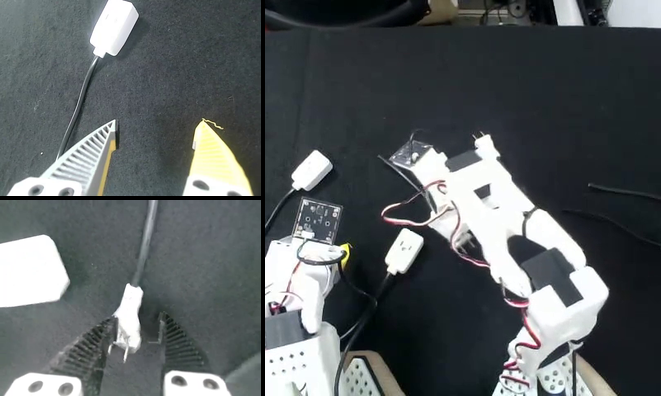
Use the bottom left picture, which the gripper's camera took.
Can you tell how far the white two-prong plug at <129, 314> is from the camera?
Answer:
11.1cm.
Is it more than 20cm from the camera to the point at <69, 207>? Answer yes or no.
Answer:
No.
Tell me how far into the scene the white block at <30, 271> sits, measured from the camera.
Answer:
9.0cm.
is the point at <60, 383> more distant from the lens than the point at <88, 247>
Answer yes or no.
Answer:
No.
